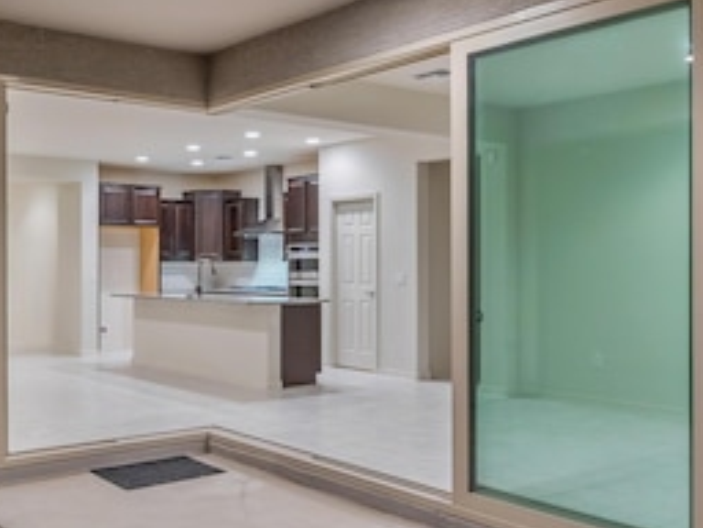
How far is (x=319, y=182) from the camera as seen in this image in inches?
381

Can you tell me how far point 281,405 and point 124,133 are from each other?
132 inches

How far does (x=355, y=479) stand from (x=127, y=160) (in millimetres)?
7186

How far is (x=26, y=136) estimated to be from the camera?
8.05 m

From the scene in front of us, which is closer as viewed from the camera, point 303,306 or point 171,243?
point 303,306

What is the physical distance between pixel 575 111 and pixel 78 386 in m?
5.63

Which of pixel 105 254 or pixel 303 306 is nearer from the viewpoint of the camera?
pixel 303 306

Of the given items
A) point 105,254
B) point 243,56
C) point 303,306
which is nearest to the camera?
point 243,56

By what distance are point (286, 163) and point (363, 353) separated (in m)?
2.98

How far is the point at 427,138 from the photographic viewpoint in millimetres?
8286

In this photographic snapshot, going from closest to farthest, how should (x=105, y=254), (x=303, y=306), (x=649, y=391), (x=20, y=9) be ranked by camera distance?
(x=649, y=391) < (x=20, y=9) < (x=303, y=306) < (x=105, y=254)

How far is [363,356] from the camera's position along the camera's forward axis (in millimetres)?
9180

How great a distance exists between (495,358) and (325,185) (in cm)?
596

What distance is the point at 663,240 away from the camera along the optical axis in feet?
10.9

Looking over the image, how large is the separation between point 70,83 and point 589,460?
343 centimetres

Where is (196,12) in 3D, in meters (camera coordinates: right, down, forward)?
(-0.90, -1.44, 4.36)

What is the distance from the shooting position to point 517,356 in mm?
3756

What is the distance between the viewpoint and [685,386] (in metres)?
3.21

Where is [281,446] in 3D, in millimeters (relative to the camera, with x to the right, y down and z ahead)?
(-471, 1147, 4994)

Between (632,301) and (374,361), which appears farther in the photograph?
(374,361)

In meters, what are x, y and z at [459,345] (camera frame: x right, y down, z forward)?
(0.46, 0.37, 3.80)

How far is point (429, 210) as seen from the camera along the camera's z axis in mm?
8702

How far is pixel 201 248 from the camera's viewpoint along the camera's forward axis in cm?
1143
